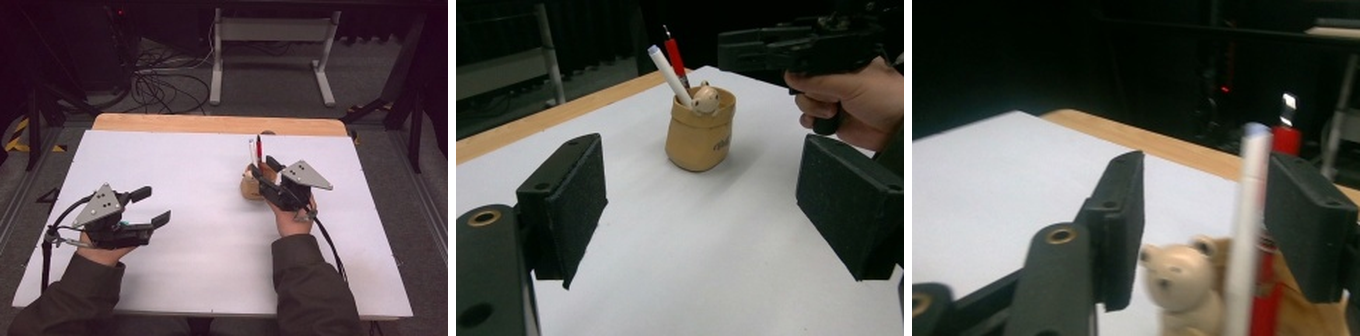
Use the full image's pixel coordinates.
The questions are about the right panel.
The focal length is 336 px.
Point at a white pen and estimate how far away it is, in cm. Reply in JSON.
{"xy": [1248, 233], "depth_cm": 15.9}
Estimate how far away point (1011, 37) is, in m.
1.178
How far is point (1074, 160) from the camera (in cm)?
42.3
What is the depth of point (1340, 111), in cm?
150.0
